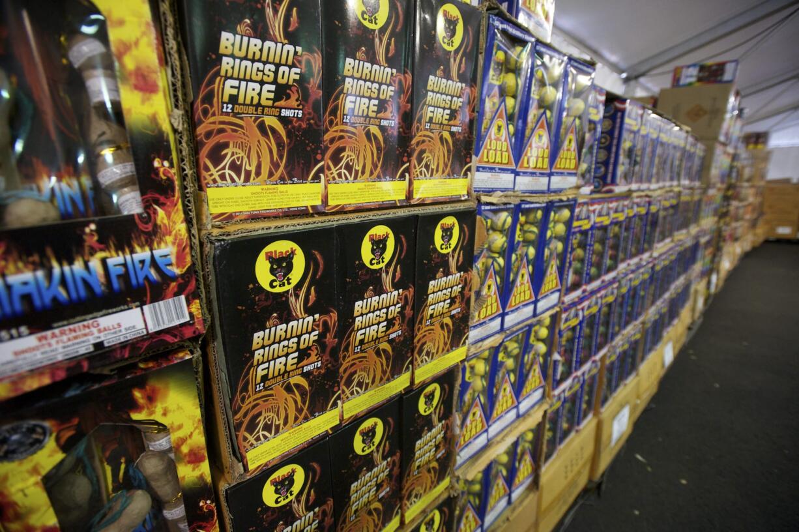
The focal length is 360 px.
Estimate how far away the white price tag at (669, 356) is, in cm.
346.3
